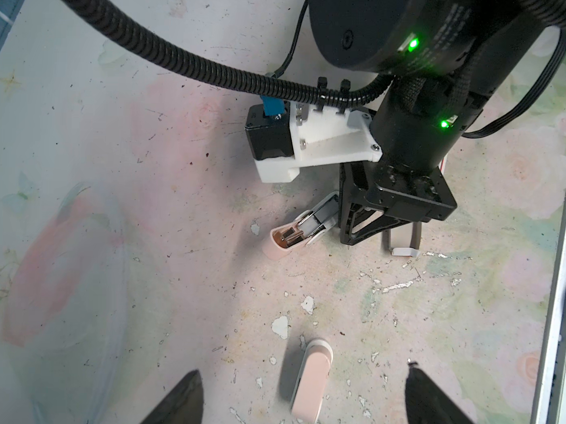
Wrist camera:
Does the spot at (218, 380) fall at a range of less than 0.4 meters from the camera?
yes
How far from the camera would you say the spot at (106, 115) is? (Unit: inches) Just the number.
14.0
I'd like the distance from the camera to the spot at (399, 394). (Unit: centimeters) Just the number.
24.9
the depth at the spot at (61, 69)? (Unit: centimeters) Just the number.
37.9
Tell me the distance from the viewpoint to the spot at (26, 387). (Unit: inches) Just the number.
12.0
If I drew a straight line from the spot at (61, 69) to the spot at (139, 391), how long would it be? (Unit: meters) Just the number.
0.380
